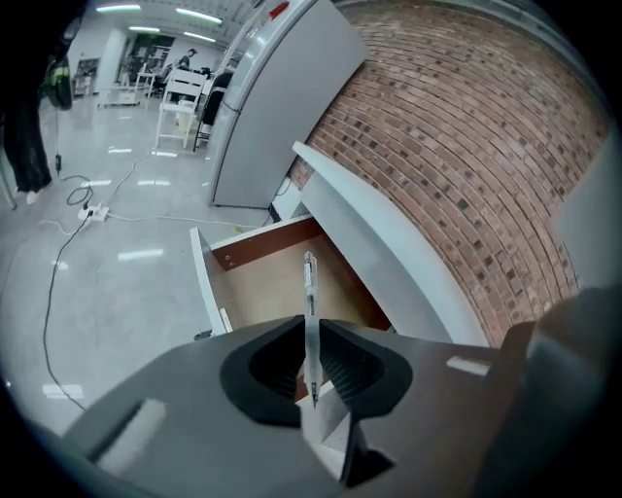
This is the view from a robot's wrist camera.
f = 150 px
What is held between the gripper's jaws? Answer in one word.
Pen
Please report the distance between the lens and the surface at <413, 320>. (in m) Return JSON.
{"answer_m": 0.16}
How far is the surface at <279, 248> from where the picture was taken in m? Return JSON.
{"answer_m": 0.37}
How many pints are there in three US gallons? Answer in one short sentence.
There are 24 US pints in three US gallons.
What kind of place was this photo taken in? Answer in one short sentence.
It is an indoor workspace with a shiny pale floor and a brick wall.
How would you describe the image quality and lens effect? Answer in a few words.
Fisheye distortion, dark corners, slightly soft
